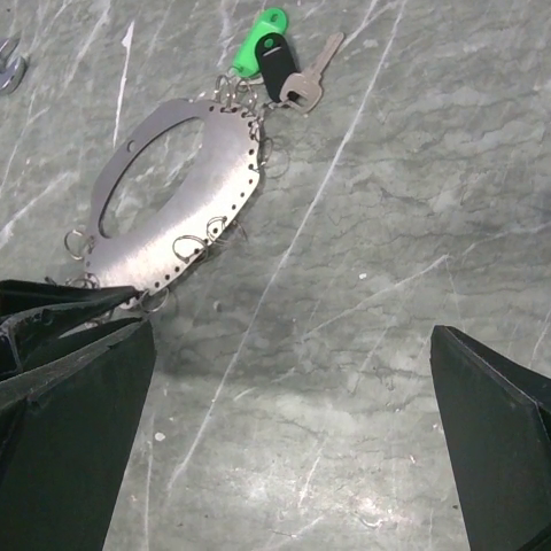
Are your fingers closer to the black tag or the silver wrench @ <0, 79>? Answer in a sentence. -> Between the black tag and the silver wrench @ <0, 79>, the closer to the fingers is the black tag.
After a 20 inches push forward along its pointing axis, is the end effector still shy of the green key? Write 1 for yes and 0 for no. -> 0
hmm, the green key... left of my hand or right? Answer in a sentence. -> From the hand's current position, the green key is to the left.
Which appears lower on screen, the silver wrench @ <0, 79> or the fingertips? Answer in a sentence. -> The fingertips are lower in the camera image.
